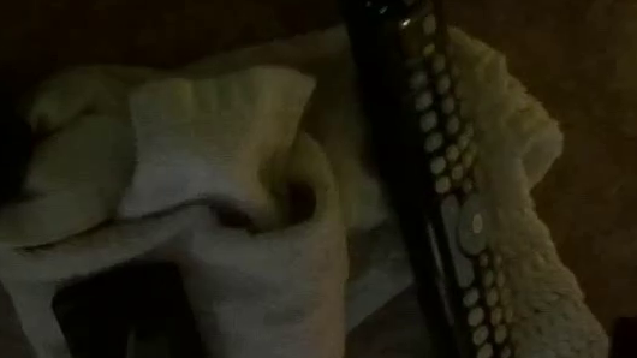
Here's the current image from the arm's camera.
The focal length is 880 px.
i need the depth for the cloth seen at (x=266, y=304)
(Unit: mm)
314 mm.
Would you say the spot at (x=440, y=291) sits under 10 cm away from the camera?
No.
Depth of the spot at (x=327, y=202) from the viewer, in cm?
29.9 cm.
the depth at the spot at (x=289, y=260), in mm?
297 mm.
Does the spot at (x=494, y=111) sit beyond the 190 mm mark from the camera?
Yes.
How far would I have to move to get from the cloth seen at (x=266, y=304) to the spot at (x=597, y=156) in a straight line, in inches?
7.3 in.
